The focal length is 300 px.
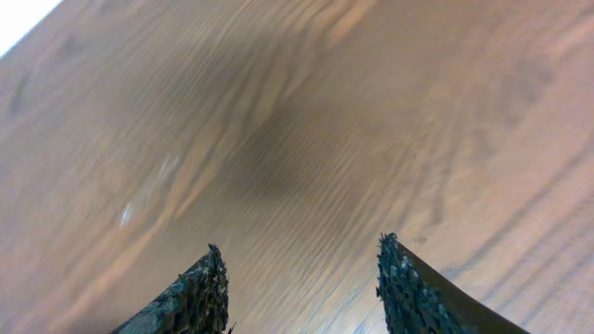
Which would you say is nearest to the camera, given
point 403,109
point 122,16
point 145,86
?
point 403,109

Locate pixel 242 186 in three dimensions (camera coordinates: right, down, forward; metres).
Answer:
(-0.047, 0.020, 0.278)

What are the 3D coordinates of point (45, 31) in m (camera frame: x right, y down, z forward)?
(-0.317, -0.171, 0.379)

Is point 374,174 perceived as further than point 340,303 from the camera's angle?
Yes

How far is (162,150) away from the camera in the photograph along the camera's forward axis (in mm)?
302

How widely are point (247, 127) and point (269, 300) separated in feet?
0.52

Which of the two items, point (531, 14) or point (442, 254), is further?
point (531, 14)

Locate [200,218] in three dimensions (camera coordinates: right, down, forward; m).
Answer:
(-0.086, 0.048, 0.275)

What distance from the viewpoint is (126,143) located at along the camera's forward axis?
1.020 ft

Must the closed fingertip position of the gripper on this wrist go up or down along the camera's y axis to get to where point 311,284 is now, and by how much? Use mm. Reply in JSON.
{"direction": "down", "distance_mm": 62}

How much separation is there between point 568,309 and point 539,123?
0.14 metres

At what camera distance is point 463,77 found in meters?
0.27

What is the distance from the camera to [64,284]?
27.8 centimetres

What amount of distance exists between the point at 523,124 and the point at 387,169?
121 millimetres

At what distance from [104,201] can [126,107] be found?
0.339 ft

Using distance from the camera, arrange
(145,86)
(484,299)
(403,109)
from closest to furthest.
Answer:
(484,299), (403,109), (145,86)

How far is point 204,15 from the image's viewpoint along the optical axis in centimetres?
34.4

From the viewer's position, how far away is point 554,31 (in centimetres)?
27.4

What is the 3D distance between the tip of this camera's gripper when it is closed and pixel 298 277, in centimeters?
16.3

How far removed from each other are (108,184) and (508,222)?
362mm

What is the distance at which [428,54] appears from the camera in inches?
11.27

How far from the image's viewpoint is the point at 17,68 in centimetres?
36.8

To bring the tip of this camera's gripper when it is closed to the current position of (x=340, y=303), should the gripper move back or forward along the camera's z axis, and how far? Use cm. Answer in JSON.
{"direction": "forward", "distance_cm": 14.3}

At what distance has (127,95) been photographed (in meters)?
0.33

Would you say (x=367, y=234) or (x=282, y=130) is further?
(x=282, y=130)

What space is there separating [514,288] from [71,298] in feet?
1.23

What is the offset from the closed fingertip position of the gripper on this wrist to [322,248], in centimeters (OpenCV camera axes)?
(2.4, 3.4, 15.7)
